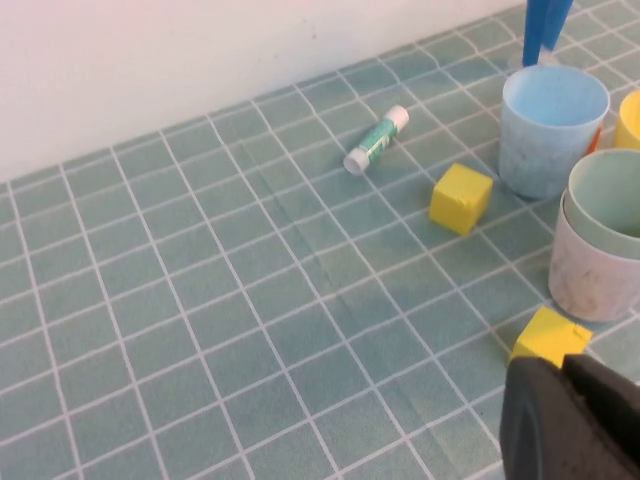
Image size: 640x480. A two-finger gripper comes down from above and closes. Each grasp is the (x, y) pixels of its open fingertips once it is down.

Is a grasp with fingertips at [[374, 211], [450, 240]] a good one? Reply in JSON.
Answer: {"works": false, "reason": "misses"}

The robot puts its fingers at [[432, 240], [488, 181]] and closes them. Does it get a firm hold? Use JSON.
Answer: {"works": false, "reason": "blocked"}

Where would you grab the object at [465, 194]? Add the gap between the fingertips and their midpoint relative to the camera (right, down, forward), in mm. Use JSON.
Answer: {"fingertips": [[428, 194], [491, 223]], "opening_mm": 58, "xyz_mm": [113, -31, 500]}

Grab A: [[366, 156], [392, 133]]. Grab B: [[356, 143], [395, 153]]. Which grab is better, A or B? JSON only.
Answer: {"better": "B", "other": "too_narrow"}

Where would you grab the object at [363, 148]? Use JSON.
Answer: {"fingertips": [[361, 137], [397, 152]]}

